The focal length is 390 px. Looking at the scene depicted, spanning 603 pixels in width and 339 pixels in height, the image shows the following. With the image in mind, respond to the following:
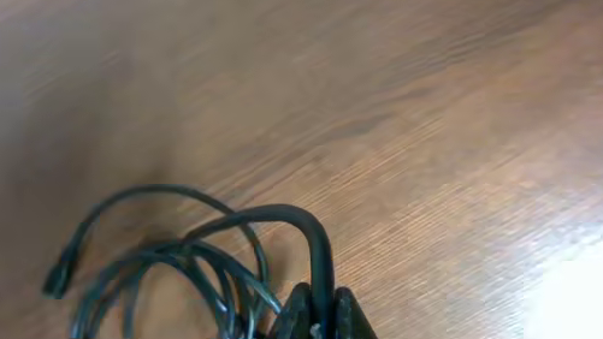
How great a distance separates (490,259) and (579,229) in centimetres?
6.5

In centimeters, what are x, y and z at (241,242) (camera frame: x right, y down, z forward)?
(-4.5, 5.5, 29.8)

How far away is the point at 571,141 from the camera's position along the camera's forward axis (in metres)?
0.268

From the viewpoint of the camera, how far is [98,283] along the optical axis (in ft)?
1.024

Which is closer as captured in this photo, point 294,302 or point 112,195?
point 294,302

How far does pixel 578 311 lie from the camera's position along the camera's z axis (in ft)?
0.808

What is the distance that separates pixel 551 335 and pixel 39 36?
48.5 cm

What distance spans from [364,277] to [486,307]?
0.280 feet

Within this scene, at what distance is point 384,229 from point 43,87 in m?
0.321

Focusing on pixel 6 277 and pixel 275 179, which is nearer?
pixel 275 179

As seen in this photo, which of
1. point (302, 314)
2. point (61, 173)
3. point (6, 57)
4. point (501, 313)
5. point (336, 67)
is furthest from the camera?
point (6, 57)

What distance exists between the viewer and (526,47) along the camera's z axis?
0.941ft

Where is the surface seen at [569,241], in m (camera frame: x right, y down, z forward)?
(0.185, 0.049, 0.256)

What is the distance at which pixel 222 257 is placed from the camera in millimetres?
289

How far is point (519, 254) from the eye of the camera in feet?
0.853

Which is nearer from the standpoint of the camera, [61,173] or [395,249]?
[395,249]

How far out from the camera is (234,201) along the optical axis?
306 mm

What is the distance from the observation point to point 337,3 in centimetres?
32.4

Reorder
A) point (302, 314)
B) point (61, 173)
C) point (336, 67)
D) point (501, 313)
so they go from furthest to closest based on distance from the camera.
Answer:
point (61, 173) > point (336, 67) > point (501, 313) > point (302, 314)

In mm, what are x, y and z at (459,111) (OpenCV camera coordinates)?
(119, -44, 287)

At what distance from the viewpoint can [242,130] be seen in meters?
0.316

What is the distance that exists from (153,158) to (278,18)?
0.510 feet

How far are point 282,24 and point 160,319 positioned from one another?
25.2 cm
